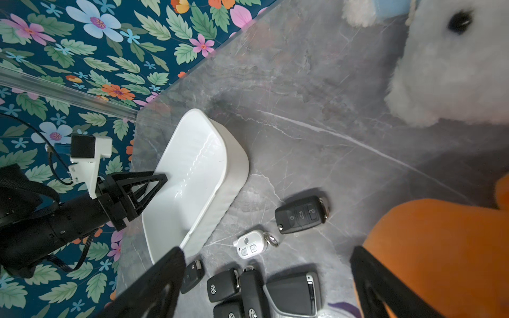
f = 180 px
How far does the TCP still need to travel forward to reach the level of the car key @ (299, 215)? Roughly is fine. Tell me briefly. Around 101 mm to go.
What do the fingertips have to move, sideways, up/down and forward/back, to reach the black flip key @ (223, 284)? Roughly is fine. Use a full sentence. Move the gripper 58 mm left, 197 mm down and 98 mm forward.
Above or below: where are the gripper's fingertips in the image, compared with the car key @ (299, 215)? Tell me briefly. In the image, the gripper's fingertips are below the car key @ (299, 215).
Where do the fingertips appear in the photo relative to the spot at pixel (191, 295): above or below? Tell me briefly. The fingertips appear above the spot at pixel (191, 295) in the photo.
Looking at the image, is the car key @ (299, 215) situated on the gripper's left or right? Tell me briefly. Looks like right.
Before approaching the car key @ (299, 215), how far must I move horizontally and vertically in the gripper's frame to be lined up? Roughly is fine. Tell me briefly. Move the gripper 46 mm right and 71 mm down.
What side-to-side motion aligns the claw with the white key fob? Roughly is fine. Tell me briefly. Just about 14 mm left.
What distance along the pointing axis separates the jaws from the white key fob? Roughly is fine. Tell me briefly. 112 mm ahead.
